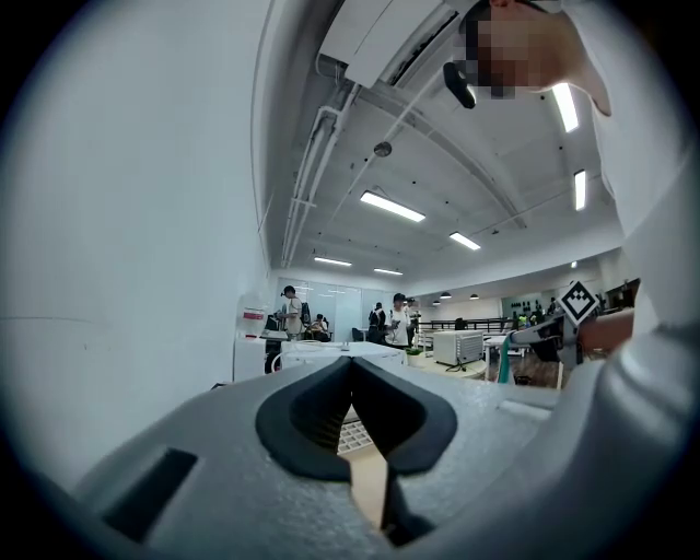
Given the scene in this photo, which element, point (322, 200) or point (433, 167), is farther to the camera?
point (322, 200)

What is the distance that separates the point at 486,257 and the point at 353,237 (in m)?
4.338

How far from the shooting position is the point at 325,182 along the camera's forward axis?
307.5cm

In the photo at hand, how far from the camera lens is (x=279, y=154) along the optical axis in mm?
1886

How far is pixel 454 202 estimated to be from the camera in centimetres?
324.1

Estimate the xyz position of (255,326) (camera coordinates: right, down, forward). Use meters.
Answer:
(-0.954, 0.511, 1.483)

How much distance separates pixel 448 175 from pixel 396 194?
1.133m

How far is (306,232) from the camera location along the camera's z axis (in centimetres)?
514.6

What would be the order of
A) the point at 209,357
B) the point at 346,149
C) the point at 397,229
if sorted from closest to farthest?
1. the point at 209,357
2. the point at 346,149
3. the point at 397,229

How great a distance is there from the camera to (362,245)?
19.100 feet

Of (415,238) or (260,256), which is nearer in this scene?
(260,256)

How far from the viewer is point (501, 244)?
401.5 centimetres

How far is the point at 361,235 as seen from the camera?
5.142 m

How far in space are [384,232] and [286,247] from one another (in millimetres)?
2866

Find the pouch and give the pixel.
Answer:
(504, 362)

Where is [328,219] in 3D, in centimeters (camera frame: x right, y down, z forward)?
(-60.5, -156.0, 440.1)

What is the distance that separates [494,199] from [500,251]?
2.275m

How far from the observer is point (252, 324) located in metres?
1.470
